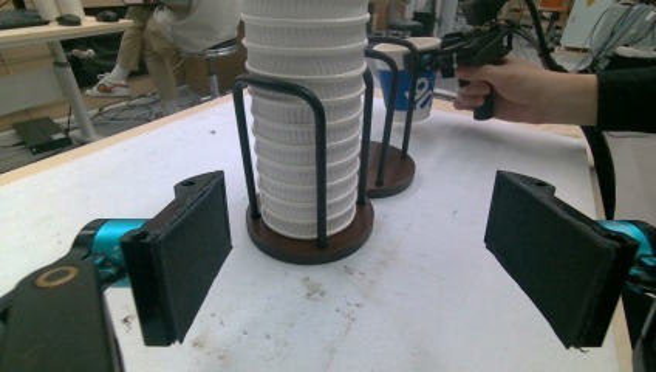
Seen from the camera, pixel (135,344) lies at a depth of 7.6 inches.
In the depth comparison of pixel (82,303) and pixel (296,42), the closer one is pixel (82,303).
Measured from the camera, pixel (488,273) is 9.6 inches away.
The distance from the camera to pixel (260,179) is 9.8 inches.
